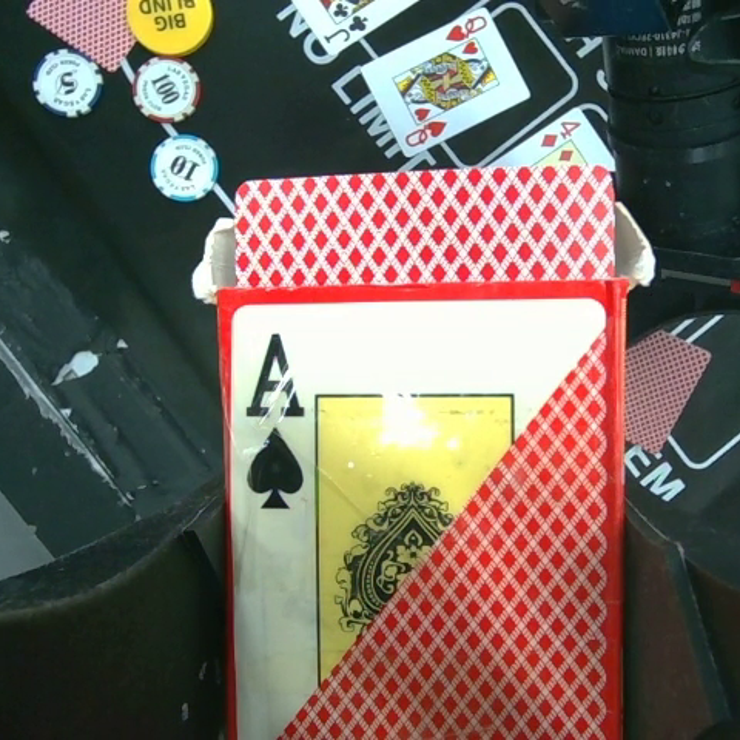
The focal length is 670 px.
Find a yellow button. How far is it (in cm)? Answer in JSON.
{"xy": [165, 39], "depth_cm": 39.9}
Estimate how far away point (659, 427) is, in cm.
41.9
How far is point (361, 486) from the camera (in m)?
0.10
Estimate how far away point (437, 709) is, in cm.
10.3
